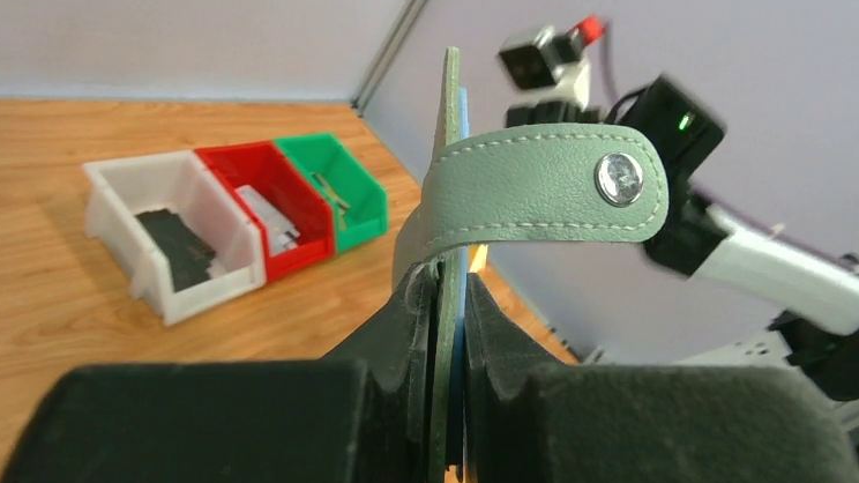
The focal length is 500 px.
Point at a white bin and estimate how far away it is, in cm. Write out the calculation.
Pixel: (140, 184)
Edges: (118, 159), (223, 300)
Size in the image = sqrt((223 - 118)^2 + (300 - 159)^2) = 176 px
True size ≈ 18.6 cm
Depth = focal length * true size / size in the image = 500 * 18.6 / 176 = 52.8 cm
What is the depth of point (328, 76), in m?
1.008
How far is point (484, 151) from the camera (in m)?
0.095
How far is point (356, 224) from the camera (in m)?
0.797
